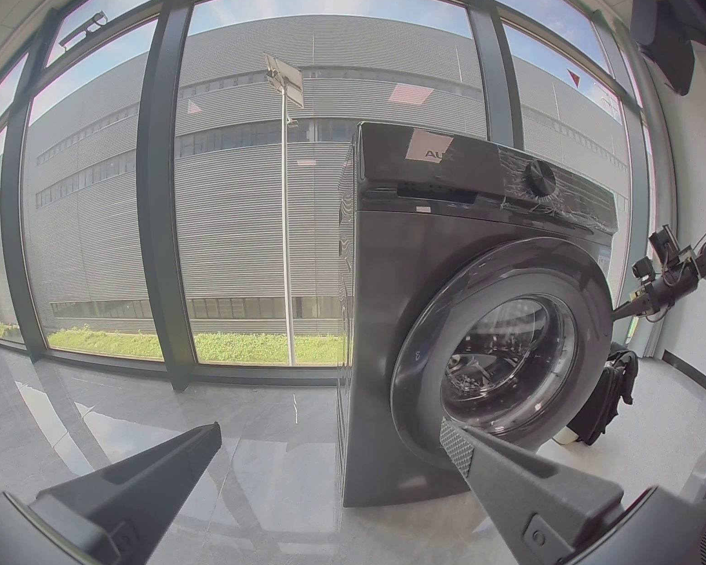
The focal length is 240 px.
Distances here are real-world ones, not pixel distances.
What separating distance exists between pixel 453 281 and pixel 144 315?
1345 mm

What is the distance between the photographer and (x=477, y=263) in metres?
0.31

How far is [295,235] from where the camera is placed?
0.95 meters

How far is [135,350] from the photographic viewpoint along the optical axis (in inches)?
37.41

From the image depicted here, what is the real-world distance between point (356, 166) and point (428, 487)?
0.72 metres

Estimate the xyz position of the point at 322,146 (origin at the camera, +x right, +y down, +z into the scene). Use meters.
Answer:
(-0.110, -0.549, 0.885)

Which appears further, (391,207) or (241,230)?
(241,230)

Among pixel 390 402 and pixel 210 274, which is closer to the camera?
pixel 390 402

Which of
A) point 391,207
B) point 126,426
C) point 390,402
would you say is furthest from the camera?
point 126,426

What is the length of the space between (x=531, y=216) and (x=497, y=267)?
0.12 meters

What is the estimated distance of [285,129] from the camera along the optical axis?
85.1 cm

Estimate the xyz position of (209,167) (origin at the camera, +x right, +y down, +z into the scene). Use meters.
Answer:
(-0.584, -0.500, 0.842)

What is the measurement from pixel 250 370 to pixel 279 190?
2.738 ft

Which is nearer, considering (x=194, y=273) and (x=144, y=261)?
(x=144, y=261)

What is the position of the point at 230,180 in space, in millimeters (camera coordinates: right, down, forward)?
(-492, -435, 868)

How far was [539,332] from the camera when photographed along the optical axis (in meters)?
0.45

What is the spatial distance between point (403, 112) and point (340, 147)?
1.038ft

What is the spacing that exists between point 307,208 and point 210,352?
32.65 inches

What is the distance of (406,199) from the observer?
12.27 inches

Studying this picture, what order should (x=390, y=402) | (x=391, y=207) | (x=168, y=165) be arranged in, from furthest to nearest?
(x=168, y=165) → (x=390, y=402) → (x=391, y=207)

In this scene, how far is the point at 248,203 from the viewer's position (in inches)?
35.30

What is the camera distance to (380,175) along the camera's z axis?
0.959 ft

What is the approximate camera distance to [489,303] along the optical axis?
34.2 centimetres
